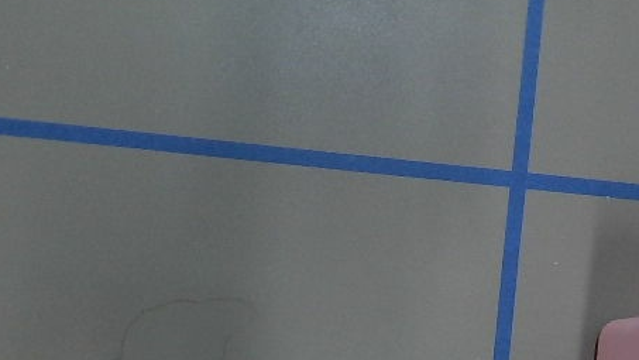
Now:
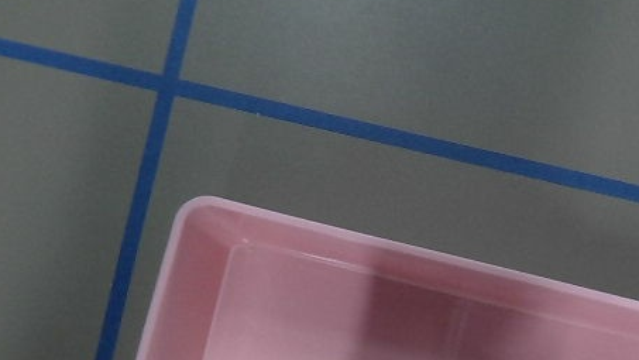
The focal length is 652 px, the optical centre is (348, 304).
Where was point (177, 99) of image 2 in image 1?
[528, 192]
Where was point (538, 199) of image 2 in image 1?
out of view
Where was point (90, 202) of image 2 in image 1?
[460, 303]
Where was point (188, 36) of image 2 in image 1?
[532, 130]
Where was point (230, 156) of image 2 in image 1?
[586, 241]
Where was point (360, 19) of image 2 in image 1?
out of view
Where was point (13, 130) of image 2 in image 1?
[377, 243]
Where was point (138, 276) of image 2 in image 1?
out of view
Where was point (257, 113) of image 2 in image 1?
[606, 197]
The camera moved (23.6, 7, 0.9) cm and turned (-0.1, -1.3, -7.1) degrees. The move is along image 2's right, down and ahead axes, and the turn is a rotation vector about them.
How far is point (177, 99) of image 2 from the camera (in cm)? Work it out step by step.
Match in image 1: (528, 192)
Lens distortion: small
With the camera's turn undone = (528, 192) rotated by (0.1, 1.3, 7.1) degrees = (557, 214)
Parallax in x = 557 - 177 = 380 px
Pixels from centre = 557 - 348 = 209 px
Depth = (focal length * move right - pixels from centre * move ahead) / parallax = (652 * 23.6 - 209 * 0.9) / 380 = (15387.2 - 188.1) / 380 = 15199.1 / 380 = 40.0 cm
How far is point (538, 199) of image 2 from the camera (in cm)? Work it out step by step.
Match in image 1: out of view, so can't triangulate
Depth by eye: about 40.7 cm
